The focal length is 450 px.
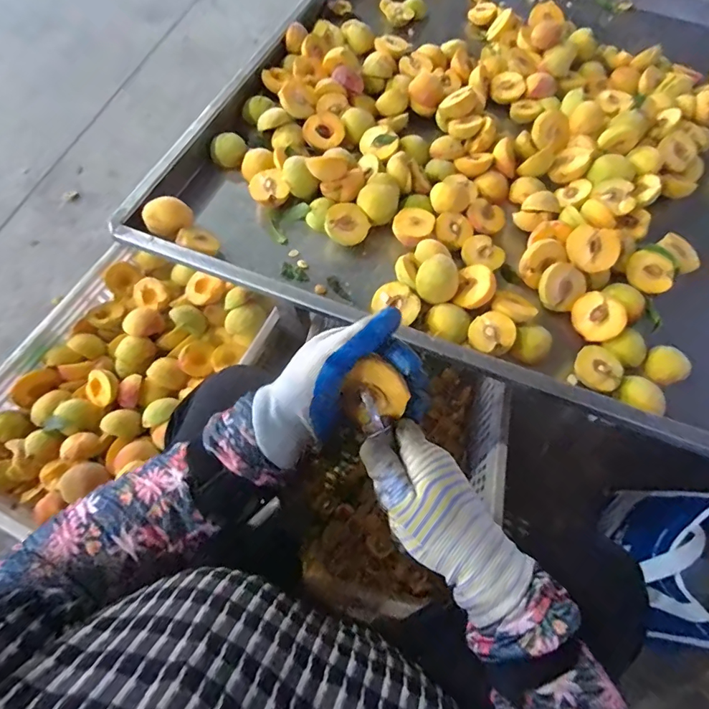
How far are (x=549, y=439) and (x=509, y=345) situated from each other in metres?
0.457

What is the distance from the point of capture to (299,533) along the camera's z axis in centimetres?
83.7

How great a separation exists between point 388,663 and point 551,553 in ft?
2.444

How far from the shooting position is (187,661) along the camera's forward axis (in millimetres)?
260

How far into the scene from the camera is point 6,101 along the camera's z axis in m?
1.509

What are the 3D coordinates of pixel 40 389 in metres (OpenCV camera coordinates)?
(-0.520, 0.055, 0.793)

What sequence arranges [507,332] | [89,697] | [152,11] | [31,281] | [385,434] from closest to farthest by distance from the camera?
1. [89,697]
2. [385,434]
3. [507,332]
4. [31,281]
5. [152,11]

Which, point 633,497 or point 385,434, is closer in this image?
point 385,434

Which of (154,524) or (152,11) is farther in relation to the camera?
(152,11)

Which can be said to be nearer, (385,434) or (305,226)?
(385,434)

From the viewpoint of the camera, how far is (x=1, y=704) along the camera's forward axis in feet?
0.749

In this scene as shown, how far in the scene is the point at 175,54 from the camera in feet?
5.451

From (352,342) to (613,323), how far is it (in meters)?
0.438

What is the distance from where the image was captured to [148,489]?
1.189ft

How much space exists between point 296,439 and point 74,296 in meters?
0.663

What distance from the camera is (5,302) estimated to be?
1.134 meters

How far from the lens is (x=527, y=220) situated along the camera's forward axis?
2.261 ft

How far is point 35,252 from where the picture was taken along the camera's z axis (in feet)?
4.015

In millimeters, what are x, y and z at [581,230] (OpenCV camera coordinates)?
(337, -183, 628)

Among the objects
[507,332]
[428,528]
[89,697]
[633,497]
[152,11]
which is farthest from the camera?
[152,11]

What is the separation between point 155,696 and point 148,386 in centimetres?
62.0

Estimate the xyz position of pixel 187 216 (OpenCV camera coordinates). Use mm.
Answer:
(-250, -212, 684)

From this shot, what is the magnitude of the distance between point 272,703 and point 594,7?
4.678ft
